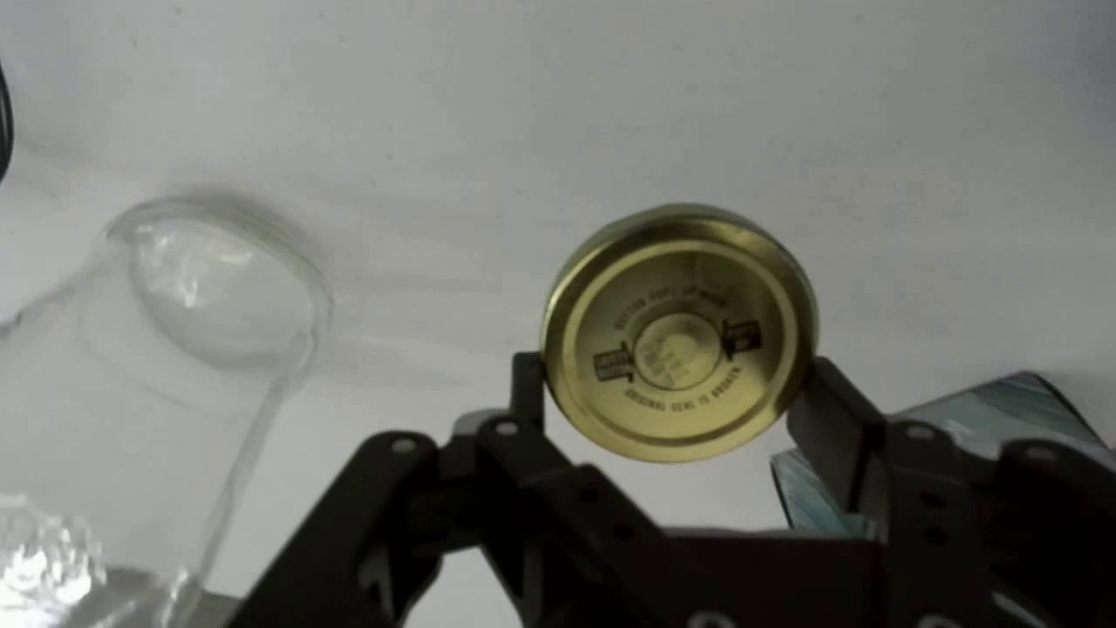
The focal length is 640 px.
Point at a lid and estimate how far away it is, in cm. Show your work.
Location: (680, 349)
Opposite edges: (617, 452), (735, 216)
Span in the image = √((735 - 617)² + (452 - 216)²) = 264 px
Real span ≈ 6.4 cm
Distance = focal length · real span / span in the image = 640 · 6.4 / 264 = 15.5 cm
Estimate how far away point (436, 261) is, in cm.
24.6
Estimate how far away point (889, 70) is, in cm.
20.6
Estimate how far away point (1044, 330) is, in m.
0.262
